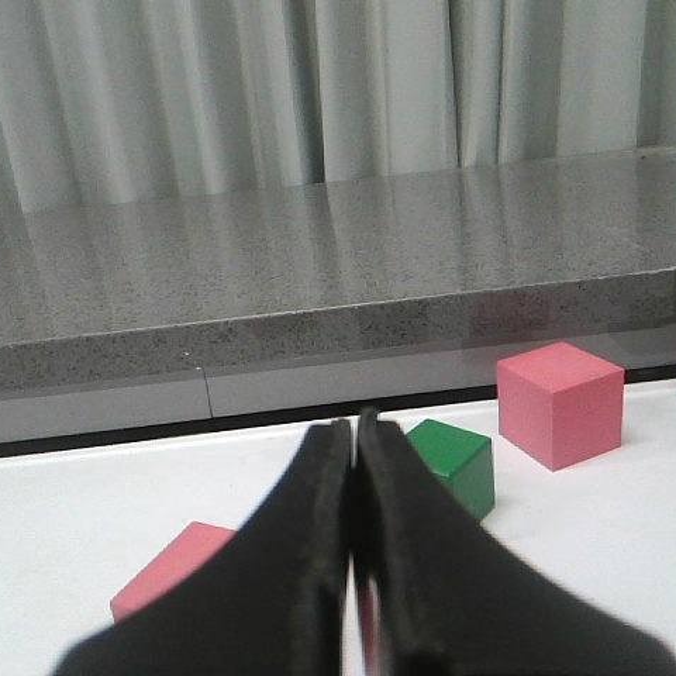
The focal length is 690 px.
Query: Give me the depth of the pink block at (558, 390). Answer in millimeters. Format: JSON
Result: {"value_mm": 448}
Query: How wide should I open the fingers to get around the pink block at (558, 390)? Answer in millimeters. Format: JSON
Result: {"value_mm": 82}
